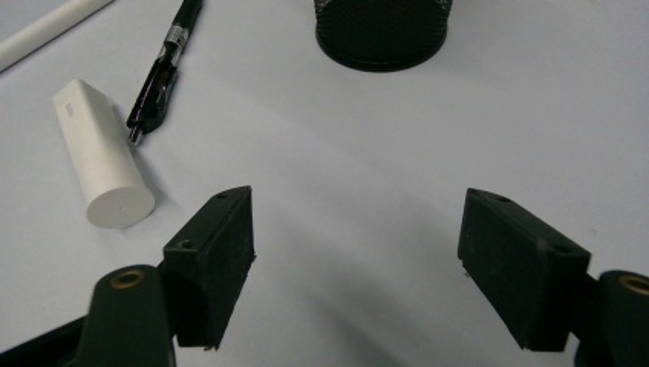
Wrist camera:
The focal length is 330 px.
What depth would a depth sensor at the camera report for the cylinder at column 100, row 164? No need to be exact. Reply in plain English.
From the viewpoint of this photo, the cylinder at column 100, row 164 is 146mm away.

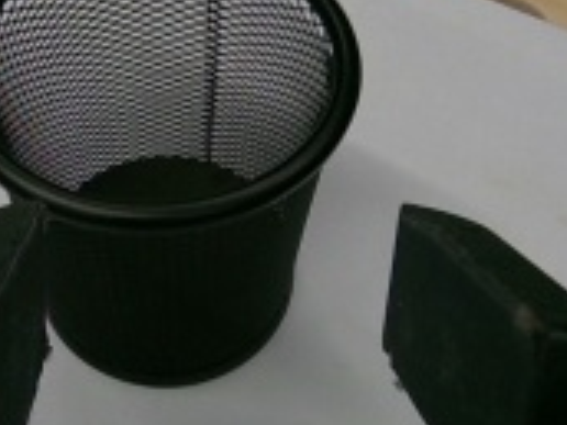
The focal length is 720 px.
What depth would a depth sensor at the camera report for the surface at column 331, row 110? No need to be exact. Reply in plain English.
From the viewpoint of this photo, the surface at column 331, row 110 is 152mm away.

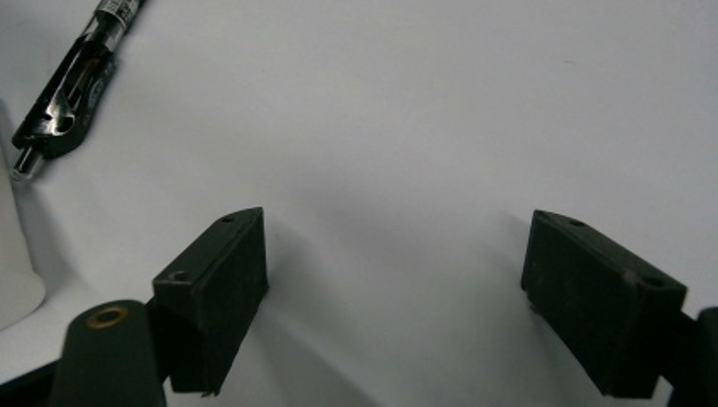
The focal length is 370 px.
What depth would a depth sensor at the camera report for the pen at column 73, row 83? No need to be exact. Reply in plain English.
From the viewpoint of this photo, the pen at column 73, row 83 is 129mm away.

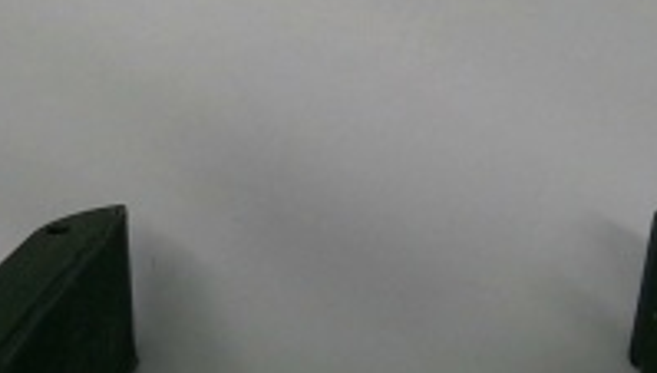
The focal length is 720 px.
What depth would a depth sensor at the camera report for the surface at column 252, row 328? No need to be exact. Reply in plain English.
From the viewpoint of this photo, the surface at column 252, row 328 is 103mm away.

